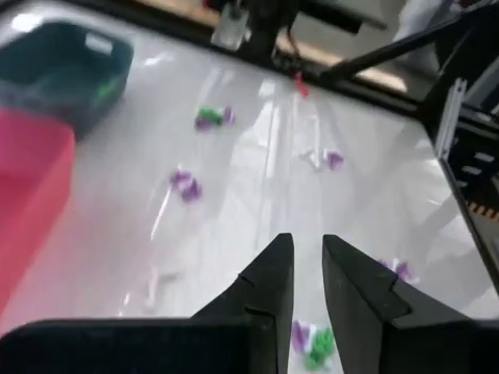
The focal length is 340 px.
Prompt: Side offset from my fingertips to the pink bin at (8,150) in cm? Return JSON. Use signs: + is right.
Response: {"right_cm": -25.2}

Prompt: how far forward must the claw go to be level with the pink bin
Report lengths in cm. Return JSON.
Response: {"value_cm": 19.5}

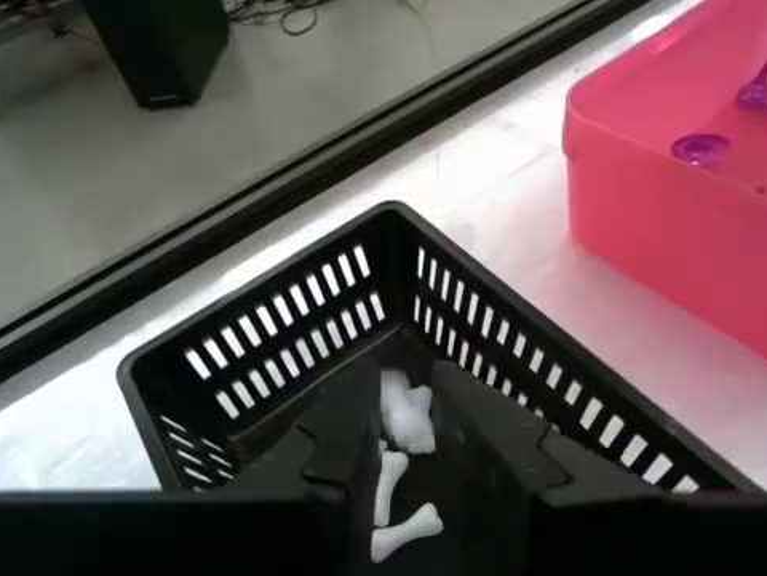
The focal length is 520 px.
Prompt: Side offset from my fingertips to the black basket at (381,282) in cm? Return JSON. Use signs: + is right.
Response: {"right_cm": -0.2}

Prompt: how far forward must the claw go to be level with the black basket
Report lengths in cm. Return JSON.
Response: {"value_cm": 9.4}

